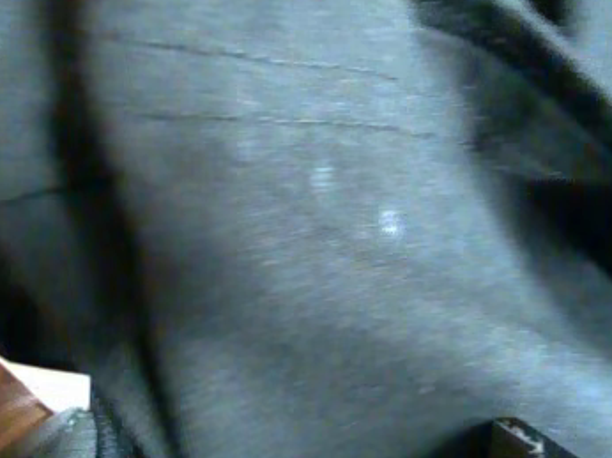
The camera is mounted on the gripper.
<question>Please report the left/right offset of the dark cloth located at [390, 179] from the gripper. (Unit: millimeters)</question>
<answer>right: 18</answer>
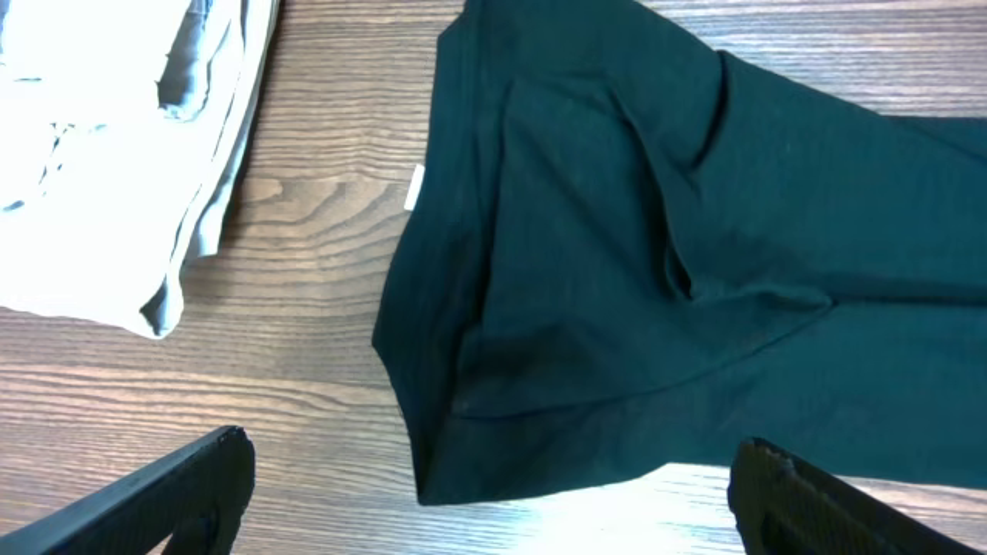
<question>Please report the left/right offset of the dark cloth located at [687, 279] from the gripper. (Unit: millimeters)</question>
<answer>right: 105</answer>
